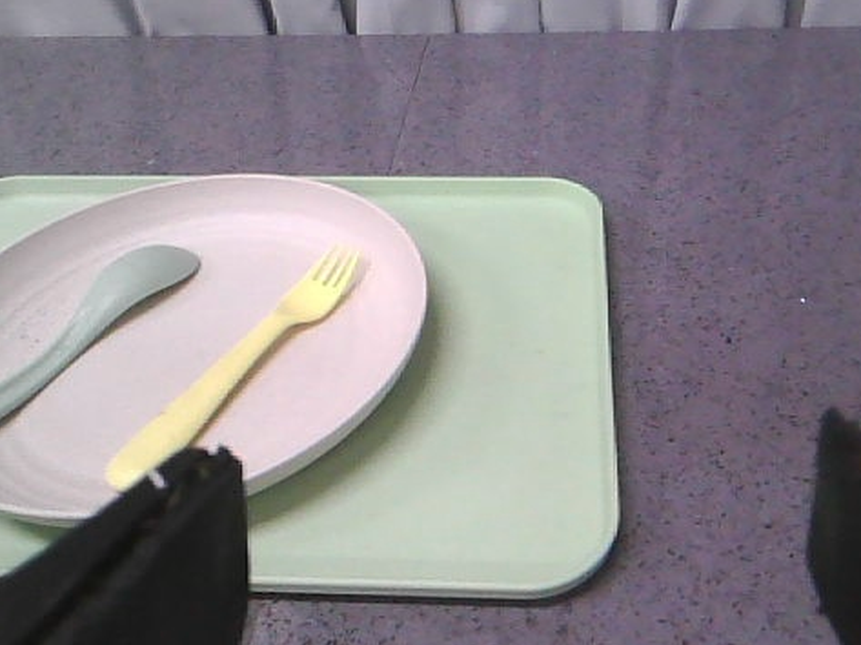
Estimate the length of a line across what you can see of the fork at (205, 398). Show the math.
True size ≈ 15.9 cm
Edges: (113, 487), (357, 254)
Size in pixels = sqrt((357 - 113)^2 + (487 - 254)^2) = 337 px
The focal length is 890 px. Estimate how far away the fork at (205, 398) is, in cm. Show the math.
Distance = focal length * true size / size in pixels = 890 * 15.9 / 337 = 42.0 cm
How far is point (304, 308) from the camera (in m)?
0.437
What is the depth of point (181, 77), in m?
0.672
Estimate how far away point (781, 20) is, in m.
0.700
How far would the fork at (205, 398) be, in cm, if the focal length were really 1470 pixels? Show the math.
Distance = focal length * true size / size in pixels = 1470 * 15.9 / 337 = 69.4 cm
